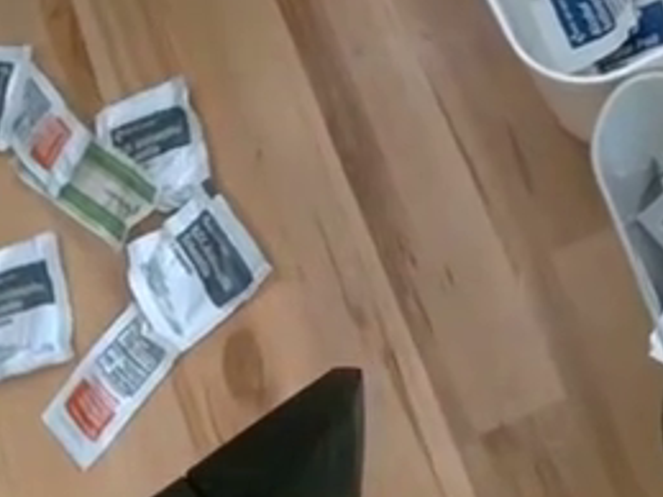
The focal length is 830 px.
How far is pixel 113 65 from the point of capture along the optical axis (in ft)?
1.24

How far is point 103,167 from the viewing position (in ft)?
1.18

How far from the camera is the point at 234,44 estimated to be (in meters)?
0.36

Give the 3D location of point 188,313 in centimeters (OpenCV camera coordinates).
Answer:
(-5.4, 2.6, 33.6)

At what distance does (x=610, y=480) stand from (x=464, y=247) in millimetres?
97

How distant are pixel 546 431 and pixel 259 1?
8.36 inches

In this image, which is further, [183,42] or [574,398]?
[183,42]

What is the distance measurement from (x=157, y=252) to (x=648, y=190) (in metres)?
0.19

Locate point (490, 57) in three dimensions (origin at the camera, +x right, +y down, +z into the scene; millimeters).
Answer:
(62, -74, 315)

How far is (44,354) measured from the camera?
13.96 inches

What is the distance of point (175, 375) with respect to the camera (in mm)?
334

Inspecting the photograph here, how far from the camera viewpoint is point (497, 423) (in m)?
0.28

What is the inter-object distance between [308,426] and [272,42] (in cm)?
28.5

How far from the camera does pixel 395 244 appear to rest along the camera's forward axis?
1.026 feet

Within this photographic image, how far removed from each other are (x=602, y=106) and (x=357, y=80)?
0.14 m

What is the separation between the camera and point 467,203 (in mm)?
306

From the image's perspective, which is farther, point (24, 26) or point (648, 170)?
point (24, 26)

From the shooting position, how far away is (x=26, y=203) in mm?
376

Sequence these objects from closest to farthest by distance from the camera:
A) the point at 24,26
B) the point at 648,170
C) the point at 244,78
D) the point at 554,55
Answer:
the point at 648,170 < the point at 554,55 < the point at 244,78 < the point at 24,26

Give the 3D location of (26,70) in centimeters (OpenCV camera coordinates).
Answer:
(-13.2, -7.9, 38.8)

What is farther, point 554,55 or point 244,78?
point 244,78

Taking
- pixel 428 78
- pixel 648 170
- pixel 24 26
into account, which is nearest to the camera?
pixel 648 170

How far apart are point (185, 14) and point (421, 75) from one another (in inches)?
4.43
